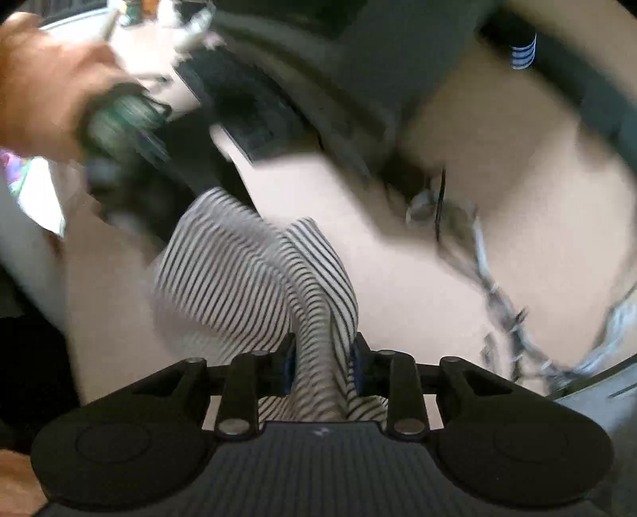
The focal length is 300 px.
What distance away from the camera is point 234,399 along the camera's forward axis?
0.220 feet

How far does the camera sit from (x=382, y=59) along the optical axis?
226mm

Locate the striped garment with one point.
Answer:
[239,271]

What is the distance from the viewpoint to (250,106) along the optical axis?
40.7 cm

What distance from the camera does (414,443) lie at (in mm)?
51

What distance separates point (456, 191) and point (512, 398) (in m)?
0.383

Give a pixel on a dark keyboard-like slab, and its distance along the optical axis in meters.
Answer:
[247,111], 0.403 meters

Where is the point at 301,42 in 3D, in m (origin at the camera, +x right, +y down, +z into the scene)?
(-0.027, -0.291, 0.293)

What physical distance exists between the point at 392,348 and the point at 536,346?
0.843 ft

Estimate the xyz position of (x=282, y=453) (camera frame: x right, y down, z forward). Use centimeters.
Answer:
(-0.8, 3.5, 5.0)

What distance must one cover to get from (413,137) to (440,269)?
229mm

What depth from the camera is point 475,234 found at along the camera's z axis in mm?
393

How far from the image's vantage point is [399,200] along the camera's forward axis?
0.454 m

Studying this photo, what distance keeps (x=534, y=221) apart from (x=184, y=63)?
70.4 centimetres

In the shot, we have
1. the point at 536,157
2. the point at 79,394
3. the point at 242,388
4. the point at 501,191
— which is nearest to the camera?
the point at 242,388

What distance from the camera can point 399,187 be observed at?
1.453ft

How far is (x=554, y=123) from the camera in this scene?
0.842 feet

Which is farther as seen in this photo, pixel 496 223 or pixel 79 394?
pixel 496 223
